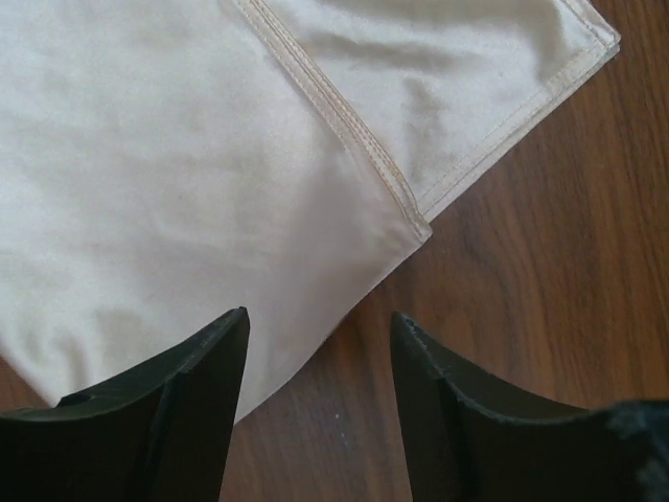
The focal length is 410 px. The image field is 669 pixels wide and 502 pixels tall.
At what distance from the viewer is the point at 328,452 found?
19.4 cm

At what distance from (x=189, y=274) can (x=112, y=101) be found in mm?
84

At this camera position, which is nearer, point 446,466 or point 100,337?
point 446,466

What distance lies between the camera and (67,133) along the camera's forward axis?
0.592ft

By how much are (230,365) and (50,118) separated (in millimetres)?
147

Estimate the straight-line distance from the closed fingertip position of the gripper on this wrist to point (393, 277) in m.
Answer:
0.052

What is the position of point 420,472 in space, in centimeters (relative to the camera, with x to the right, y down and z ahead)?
(1.9, 5.3, 9.8)

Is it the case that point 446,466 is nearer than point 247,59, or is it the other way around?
point 446,466

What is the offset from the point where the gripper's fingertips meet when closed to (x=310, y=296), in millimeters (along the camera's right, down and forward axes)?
(-5, -5, 35)

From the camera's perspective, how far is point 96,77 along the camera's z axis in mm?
178

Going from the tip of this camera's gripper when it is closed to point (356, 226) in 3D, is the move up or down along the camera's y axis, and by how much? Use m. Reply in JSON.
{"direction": "up", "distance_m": 0.037}

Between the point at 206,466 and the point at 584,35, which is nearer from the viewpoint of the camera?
the point at 206,466

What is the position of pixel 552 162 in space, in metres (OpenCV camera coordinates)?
(0.095, -0.041, 0.183)

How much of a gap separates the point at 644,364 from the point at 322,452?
6.23 inches

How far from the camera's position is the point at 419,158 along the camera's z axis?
179 mm

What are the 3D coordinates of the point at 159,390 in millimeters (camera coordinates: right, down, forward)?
(-35, 26, 78)

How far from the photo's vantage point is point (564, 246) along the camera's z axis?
7.31 inches

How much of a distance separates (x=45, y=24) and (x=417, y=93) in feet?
0.543

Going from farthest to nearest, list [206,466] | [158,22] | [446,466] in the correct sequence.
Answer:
1. [158,22]
2. [206,466]
3. [446,466]

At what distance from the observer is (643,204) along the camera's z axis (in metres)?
0.184

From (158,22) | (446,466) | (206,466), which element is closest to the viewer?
(446,466)

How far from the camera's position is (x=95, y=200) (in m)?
0.183

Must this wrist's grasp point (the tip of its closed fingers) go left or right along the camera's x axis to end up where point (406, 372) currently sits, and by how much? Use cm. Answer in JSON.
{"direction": "right", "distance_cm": 2.7}

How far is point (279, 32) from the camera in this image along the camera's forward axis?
17.6 cm

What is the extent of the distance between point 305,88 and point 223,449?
14.3cm

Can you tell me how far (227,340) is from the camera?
0.119 meters

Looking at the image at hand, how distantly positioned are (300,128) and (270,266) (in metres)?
0.062
